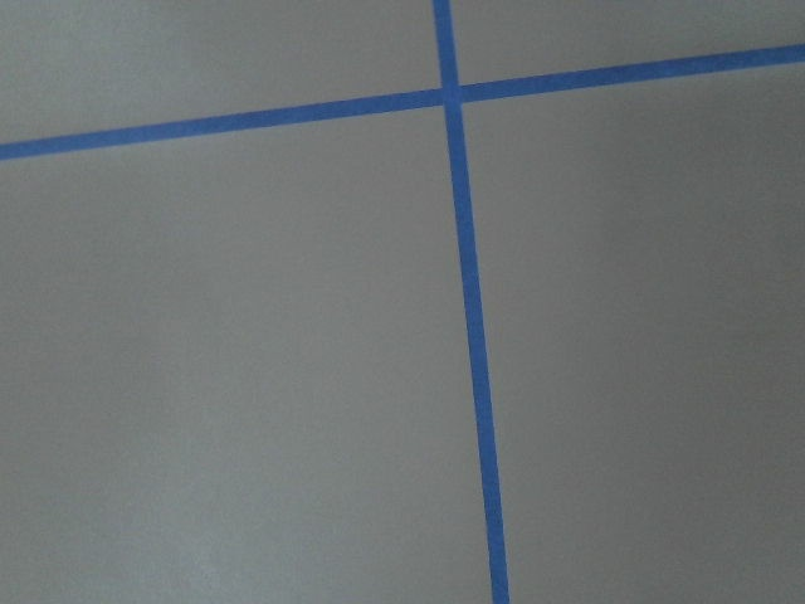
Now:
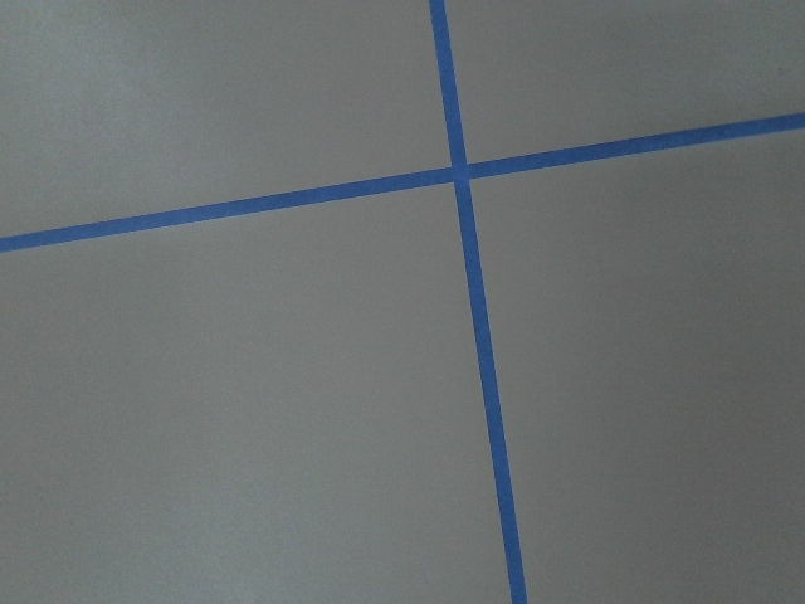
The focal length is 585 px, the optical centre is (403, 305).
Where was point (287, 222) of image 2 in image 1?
[259, 144]
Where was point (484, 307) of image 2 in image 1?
[472, 245]
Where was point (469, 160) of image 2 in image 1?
[461, 81]
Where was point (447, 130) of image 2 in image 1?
[438, 46]
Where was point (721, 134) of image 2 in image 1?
[740, 60]
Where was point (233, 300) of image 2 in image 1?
[198, 229]
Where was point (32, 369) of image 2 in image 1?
out of view
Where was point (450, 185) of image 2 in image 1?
[440, 108]
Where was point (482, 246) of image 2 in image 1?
[472, 177]
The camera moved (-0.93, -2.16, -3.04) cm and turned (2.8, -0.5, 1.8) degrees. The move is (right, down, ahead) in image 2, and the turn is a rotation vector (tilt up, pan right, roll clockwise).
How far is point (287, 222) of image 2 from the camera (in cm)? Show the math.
Same point in image 1: (259, 144)
Lens distortion: small
Corrected for the turn = (259, 144) rotated by (-2.8, 0.5, -1.8) degrees = (262, 179)
Shift in y = 179 − 222 = -43 px
Pixels from centre = 179 − 305 = -126 px
Depth = (focal length × move down − pixels from centre × move ahead) ÷ shift = (585 × (-2.16) − (-126) × (-3.04)) ÷ (-43) = (-1263.6 − 383.04) ÷ (-43) = -1646.64 ÷ (-43) = 38.3 cm
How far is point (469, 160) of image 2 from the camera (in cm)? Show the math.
Same point in image 1: (461, 81)
Lens distortion: small
Corrected for the turn = (461, 81) rotated by (-2.8, 0.5, -1.8) degrees = (459, 111)
Shift in y = 111 − 160 = -49 px
Pixels from centre = 111 − 305 = -194 px
Depth = (focal length × move down − pixels from centre × move ahead) ÷ shift = (585 × (-2.16) − (-194) × (-3.04)) ÷ (-49) = (-1263.6 − 589.76) ÷ (-49) = -1853.36 ÷ (-49) = 37.8 cm
